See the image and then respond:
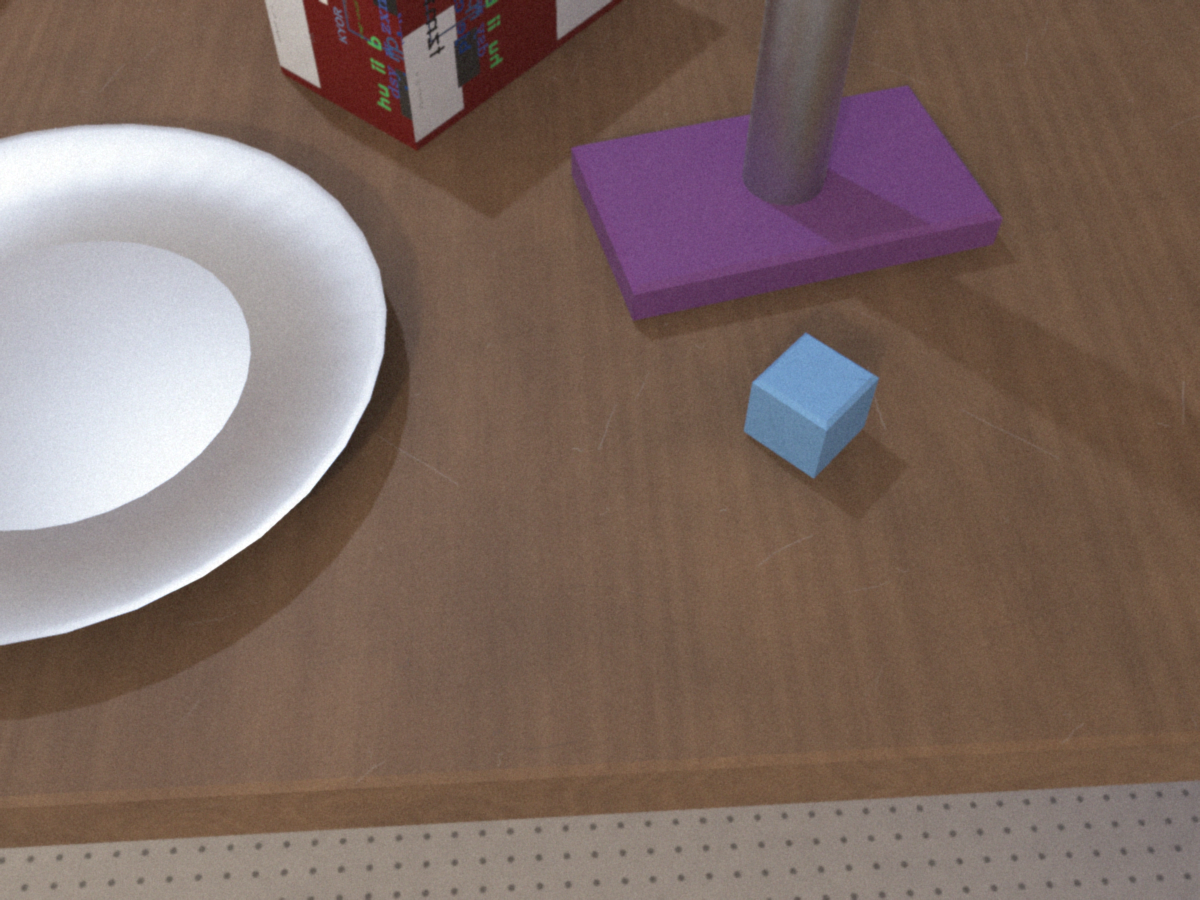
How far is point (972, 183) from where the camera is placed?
0.380 metres

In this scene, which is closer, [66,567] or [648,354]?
[66,567]

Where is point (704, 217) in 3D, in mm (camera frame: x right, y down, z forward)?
(32, -71, 369)

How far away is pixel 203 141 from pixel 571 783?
23.6cm

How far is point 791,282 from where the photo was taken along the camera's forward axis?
0.368 m

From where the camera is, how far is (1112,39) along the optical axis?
17.74 inches

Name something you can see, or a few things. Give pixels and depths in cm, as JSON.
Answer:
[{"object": "cube", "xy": [809, 404], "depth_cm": 31.4}]

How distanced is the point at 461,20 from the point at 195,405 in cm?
15.3

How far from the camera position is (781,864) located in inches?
34.85

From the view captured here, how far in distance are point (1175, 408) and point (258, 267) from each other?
0.271 m

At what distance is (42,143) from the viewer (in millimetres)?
385

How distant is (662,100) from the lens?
1.398 ft

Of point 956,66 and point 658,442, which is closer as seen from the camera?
point 658,442

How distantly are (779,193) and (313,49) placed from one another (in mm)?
166

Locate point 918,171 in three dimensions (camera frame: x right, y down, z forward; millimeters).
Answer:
(101, -88, 383)

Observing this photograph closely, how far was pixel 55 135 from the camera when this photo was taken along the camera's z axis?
386 mm

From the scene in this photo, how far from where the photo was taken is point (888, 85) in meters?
0.433

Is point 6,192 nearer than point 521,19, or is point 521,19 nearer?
point 6,192
